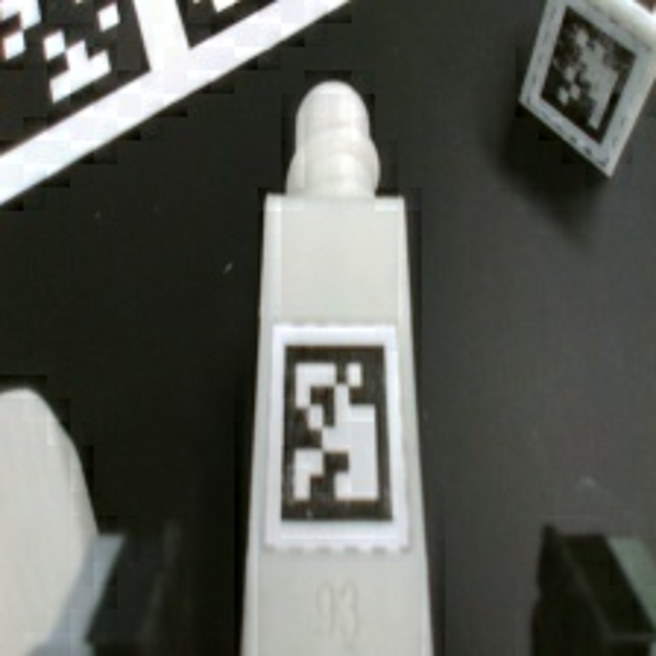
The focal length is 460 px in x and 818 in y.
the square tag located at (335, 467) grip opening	0.023m
